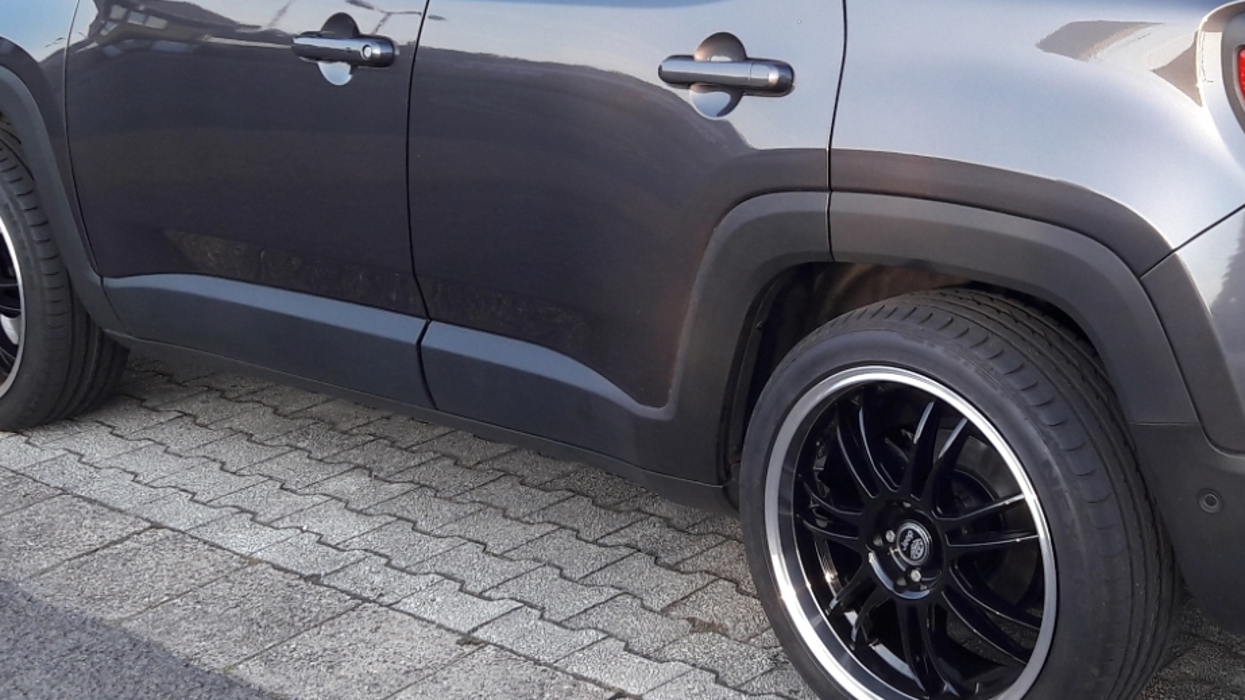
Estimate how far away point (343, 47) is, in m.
3.584
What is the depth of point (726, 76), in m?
3.069
